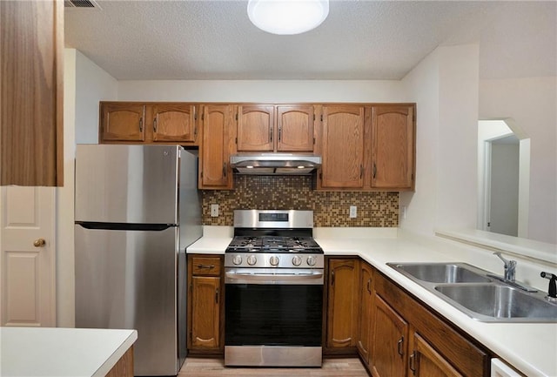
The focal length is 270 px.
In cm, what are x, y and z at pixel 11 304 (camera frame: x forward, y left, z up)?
(215, 214, -93)

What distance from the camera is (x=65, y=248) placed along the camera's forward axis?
2.14 meters

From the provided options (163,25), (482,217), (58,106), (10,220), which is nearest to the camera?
(58,106)

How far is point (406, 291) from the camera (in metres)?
1.43

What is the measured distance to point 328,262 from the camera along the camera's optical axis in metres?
2.17

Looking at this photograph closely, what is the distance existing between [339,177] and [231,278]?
4.25ft

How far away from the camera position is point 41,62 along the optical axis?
1.58 feet

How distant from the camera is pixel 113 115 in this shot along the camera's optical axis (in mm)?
2496

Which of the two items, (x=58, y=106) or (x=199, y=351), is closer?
(x=58, y=106)

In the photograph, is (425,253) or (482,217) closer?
(425,253)

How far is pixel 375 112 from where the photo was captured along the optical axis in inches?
97.9

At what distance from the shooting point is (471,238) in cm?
172

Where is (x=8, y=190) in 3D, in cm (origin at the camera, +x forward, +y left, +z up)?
(221, 223, -1)

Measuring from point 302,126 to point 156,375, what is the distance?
2319 millimetres

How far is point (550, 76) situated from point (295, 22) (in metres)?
2.72

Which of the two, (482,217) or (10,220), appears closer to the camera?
(10,220)

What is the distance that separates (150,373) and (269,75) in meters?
2.66

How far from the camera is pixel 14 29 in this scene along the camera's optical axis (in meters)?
0.44

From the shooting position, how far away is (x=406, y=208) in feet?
8.55

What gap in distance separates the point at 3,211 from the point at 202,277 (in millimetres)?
1688

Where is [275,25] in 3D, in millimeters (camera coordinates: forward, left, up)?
(1425, 16, 865)

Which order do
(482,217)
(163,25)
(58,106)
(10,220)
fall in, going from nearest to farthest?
1. (58,106)
2. (163,25)
3. (10,220)
4. (482,217)

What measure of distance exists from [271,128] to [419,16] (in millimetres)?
1345
